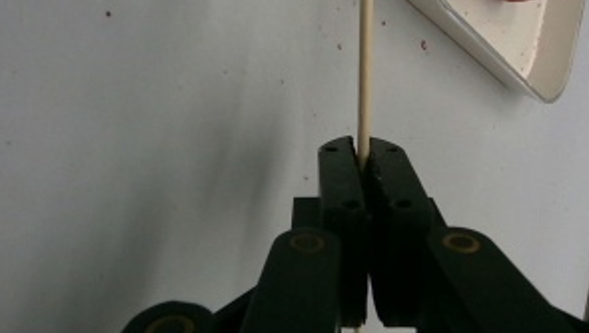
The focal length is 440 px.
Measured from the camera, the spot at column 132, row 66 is 94 millimetres away.
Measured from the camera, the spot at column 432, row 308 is 67 millimetres away.
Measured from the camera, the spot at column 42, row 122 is 85 millimetres away.
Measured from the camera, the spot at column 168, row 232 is 104 millimetres away.
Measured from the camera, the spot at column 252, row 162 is 117 millimetres away.
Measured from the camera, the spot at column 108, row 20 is 89 millimetres away.
